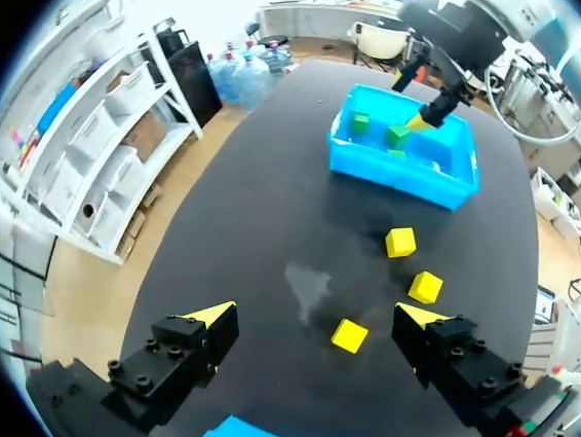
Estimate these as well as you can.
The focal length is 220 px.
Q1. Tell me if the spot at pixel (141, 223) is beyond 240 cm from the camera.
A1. no

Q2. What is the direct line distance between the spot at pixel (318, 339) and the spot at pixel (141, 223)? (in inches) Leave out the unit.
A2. 56.4

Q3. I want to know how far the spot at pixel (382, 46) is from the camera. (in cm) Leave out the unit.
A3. 112.8

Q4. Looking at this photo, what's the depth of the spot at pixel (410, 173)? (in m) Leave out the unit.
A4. 0.257

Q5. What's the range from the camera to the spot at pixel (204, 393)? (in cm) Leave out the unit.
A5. 21.6

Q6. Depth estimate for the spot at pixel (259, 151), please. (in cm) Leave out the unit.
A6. 37.6

